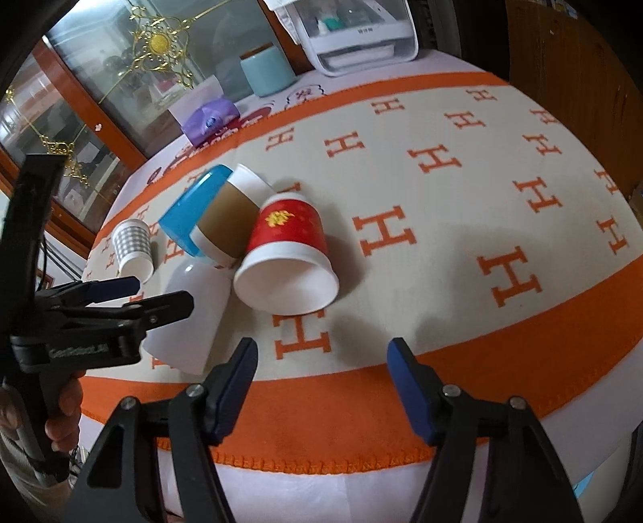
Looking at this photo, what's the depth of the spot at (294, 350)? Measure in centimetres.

18.1 cm

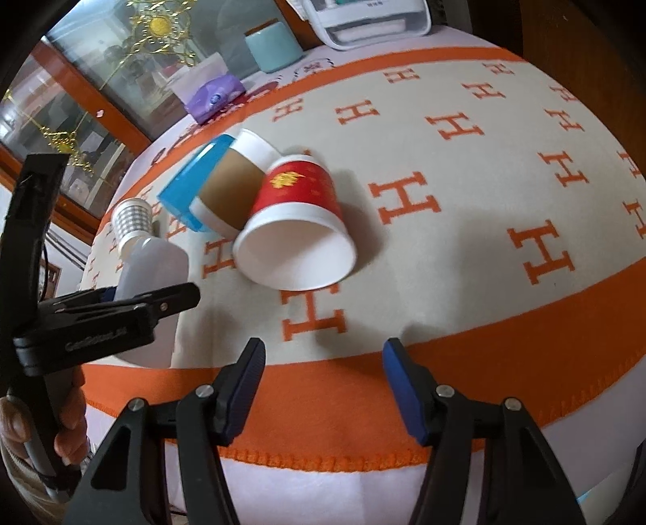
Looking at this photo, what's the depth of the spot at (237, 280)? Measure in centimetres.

20.1 cm

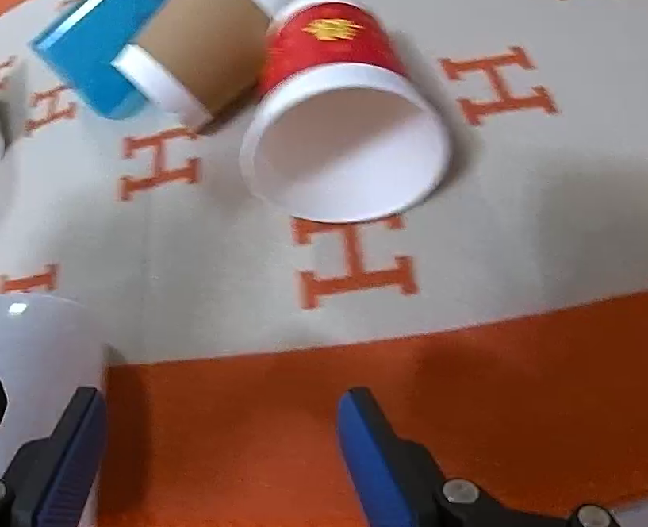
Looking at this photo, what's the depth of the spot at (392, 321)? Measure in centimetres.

17.9 cm

